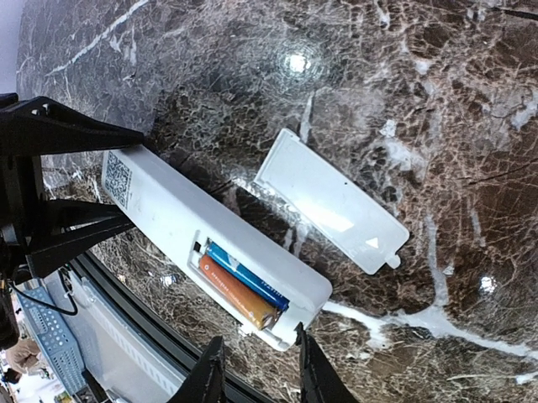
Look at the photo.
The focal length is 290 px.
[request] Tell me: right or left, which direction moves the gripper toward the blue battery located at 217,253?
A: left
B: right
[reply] A
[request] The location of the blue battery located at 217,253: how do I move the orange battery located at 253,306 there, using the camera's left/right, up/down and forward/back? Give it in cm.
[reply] 2 cm left, then 2 cm up, then 1 cm forward
